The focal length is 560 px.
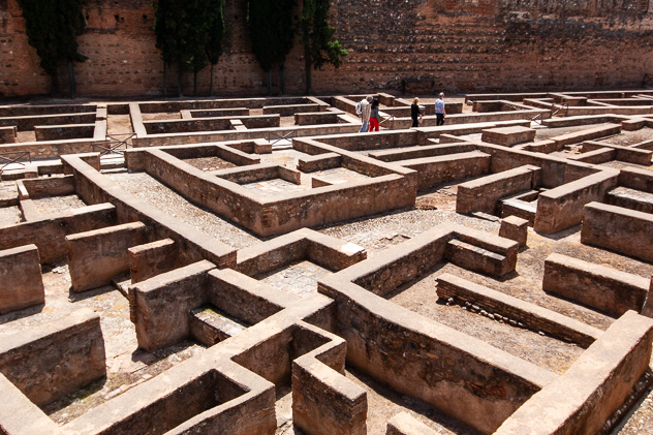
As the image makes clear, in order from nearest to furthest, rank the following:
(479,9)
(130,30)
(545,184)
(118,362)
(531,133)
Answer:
(118,362) → (545,184) → (531,133) → (130,30) → (479,9)

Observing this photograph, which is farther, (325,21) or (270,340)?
(325,21)

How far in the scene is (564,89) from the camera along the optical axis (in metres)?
25.6

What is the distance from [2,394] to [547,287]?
6.10 m

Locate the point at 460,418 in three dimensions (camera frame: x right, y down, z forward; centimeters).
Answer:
(123, 187, 537)

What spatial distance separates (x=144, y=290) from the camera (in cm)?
622

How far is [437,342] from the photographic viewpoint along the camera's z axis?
208 inches

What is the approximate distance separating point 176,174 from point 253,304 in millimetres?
5285

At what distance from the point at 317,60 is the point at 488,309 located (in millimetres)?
17113

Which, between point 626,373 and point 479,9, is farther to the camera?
point 479,9

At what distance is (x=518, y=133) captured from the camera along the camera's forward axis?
14.2 metres

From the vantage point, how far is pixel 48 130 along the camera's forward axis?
14.1m

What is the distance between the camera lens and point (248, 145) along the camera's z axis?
13.0 m

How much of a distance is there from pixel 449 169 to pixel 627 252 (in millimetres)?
4047

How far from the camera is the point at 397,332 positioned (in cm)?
560

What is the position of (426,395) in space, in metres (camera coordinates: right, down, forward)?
(0.95, 1.72, 5.57)

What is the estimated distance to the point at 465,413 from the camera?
5.29m

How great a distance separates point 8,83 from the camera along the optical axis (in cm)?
1918

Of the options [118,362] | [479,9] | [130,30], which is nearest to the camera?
[118,362]

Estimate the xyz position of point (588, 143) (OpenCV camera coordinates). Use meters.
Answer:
(6.03, -1.75, 13.21)

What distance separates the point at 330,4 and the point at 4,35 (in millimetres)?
11924

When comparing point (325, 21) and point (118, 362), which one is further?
point (325, 21)

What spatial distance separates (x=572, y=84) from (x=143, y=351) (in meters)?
24.7
